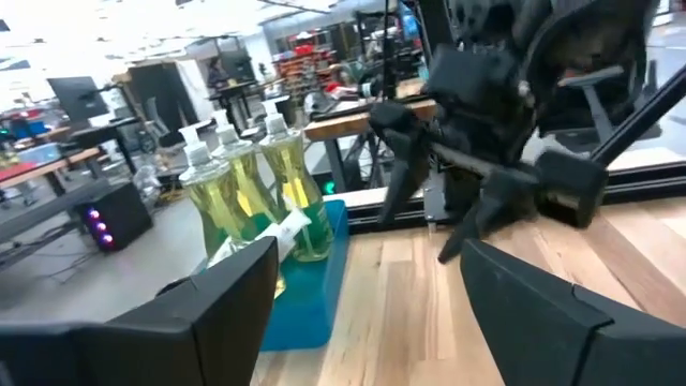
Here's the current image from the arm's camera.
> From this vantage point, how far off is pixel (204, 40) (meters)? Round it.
About 4.48 m.
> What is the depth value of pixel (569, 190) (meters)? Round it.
About 0.21 m.
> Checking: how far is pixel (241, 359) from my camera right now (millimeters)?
About 77 mm.
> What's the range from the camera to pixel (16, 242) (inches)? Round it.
About 129 in.
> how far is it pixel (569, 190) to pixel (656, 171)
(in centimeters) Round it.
About 46 cm.
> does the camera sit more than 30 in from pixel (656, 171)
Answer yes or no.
No.
